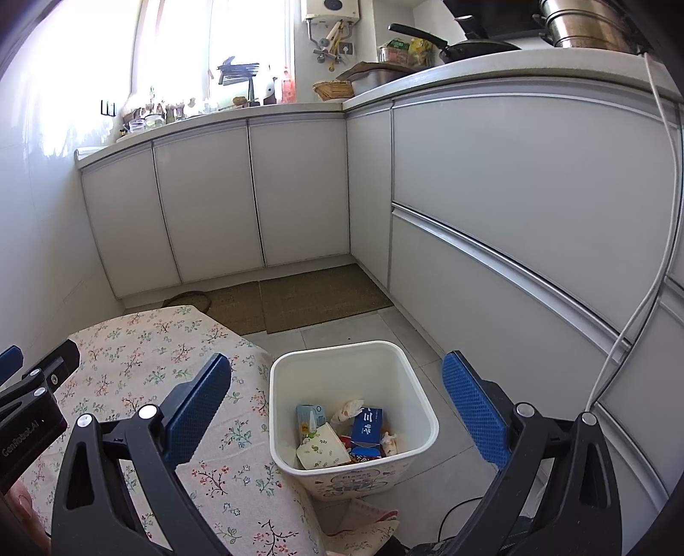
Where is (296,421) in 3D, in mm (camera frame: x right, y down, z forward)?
(-80, 276, 471)

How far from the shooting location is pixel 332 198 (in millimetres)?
1093

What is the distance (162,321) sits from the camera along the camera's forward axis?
0.509m

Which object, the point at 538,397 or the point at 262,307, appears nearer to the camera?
the point at 538,397

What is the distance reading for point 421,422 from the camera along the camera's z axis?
1.099 ft

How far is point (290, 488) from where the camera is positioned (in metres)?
0.243

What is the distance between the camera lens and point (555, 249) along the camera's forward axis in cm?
29.4

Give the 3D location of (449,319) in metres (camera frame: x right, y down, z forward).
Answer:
(0.277, 0.090, 0.602)

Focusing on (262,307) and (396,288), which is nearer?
(396,288)

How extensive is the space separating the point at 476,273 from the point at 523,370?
0.218 metres

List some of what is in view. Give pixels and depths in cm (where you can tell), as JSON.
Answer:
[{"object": "white trash bin", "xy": [387, 374], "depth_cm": 46.1}, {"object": "black cable", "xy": [442, 522]}, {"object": "white cord", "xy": [643, 303]}, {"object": "floral cloth", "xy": [150, 355], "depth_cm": 41.8}]

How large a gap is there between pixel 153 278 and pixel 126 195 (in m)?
0.396

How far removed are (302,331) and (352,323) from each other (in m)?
0.178

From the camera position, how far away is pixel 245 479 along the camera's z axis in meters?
0.239

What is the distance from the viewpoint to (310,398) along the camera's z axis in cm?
48.3

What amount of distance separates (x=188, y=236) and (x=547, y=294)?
1169 millimetres

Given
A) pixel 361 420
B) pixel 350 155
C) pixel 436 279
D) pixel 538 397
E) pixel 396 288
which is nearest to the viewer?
pixel 538 397

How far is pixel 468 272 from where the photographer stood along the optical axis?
1.661 feet
